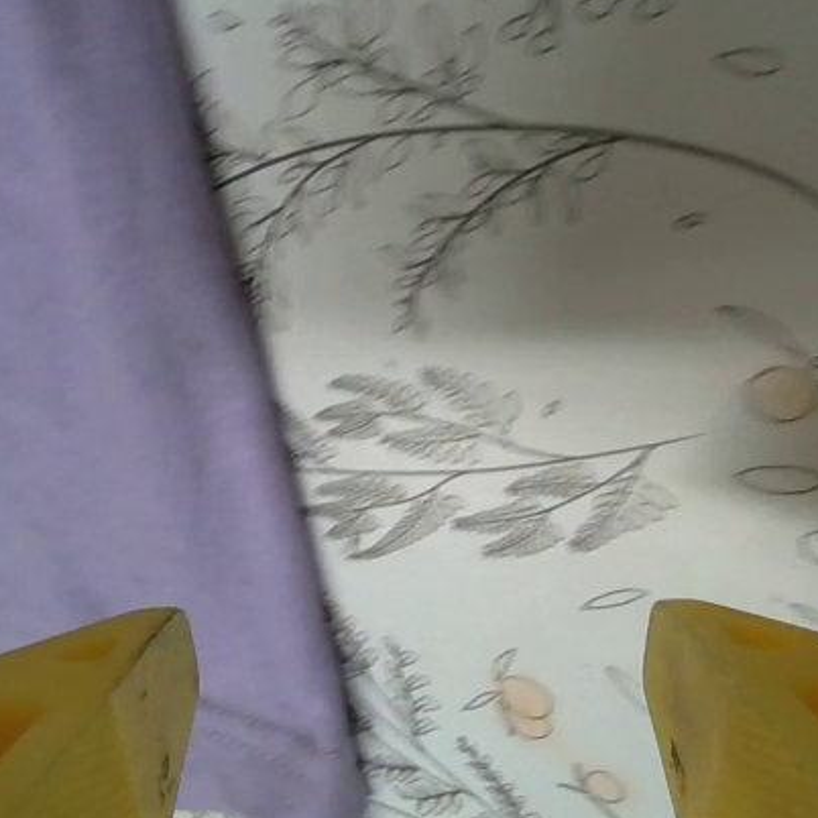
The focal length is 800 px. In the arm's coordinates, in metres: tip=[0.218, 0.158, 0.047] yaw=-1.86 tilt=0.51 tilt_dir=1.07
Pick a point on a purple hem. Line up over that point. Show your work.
Purple hem: at (255, 739)
Spot straight below the gripper: (532, 491)
Gap right in the picture ~ -0.059 m
Gap up in the picture ~ -0.075 m
Picture right, in the arm's axes = (cos(yaw), sin(yaw)) = (cos(-1.86), sin(-1.86)) = (-0.285, -0.958)
Picture up, in the arm's axes = (-sin(yaw), cos(yaw)) = (0.958, -0.285)
Move = gap right * picture right + gap up * picture up = -0.059 * (-0.285, -0.958) + (-0.075) * (0.958, -0.285) = (-0.055, 0.078) m
Goal = tip + move = (0.218, 0.158) + (-0.055, 0.078) = (0.163, 0.236) m
Distance to move = sqrt((-0.055)**2 + 0.078**2) = 0.095 m
Lined up to begin with (within 0.02 m)? 0.095 >= 0.02, so no
